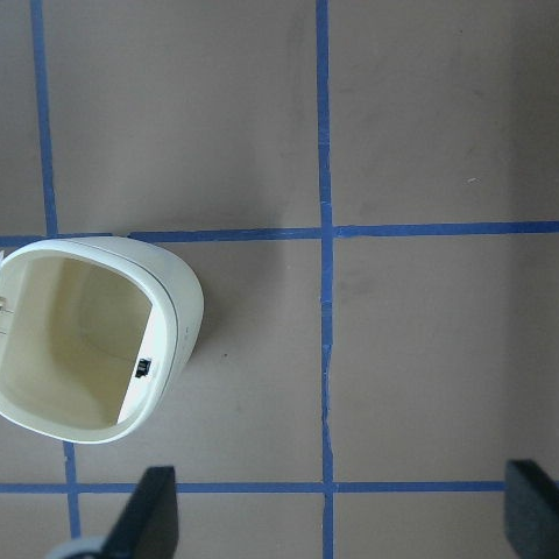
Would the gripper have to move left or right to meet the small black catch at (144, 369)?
Left
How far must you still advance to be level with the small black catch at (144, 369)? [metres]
0.194 m
